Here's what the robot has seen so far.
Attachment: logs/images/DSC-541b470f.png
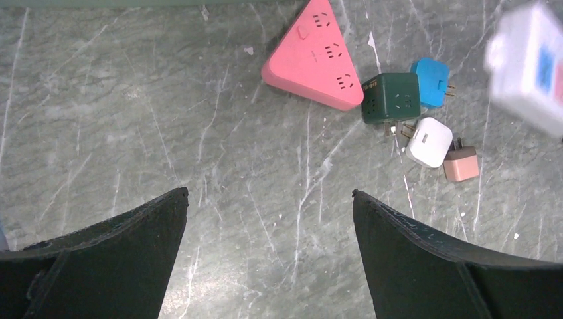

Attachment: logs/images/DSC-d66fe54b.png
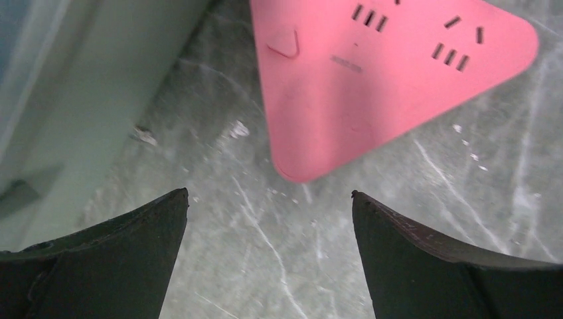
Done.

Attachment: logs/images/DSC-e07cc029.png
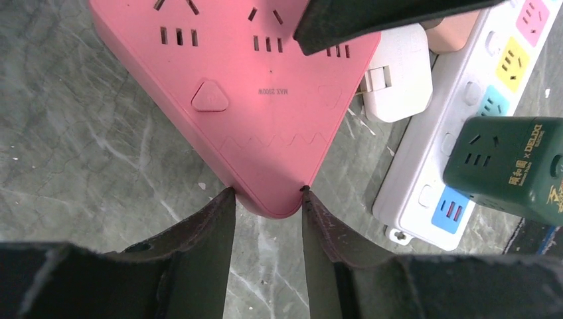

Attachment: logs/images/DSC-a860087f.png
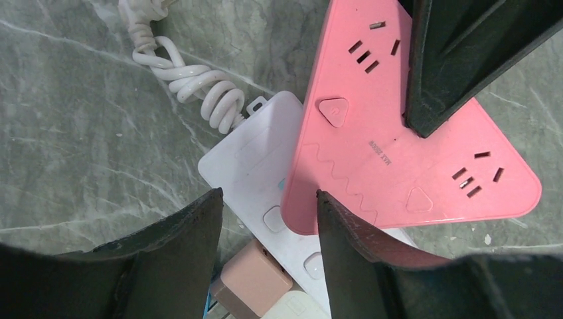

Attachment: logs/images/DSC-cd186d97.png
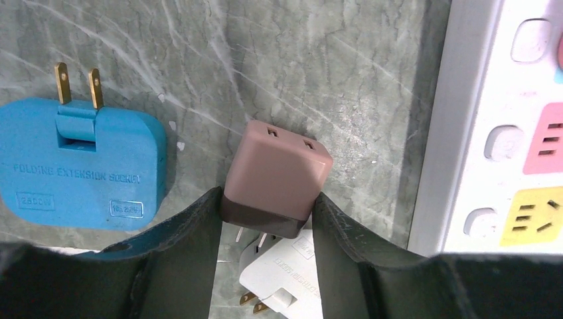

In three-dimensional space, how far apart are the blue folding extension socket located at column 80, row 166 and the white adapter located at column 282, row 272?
around 0.111 m
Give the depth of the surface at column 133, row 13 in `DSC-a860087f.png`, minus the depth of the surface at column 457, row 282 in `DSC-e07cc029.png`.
0.152 m
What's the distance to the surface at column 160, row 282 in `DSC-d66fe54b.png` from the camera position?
around 0.114 m
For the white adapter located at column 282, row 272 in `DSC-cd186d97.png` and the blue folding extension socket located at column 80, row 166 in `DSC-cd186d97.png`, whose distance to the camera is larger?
the white adapter
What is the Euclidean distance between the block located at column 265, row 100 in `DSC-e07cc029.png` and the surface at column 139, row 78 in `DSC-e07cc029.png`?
around 0.058 m
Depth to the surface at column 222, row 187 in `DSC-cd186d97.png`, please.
around 0.151 m
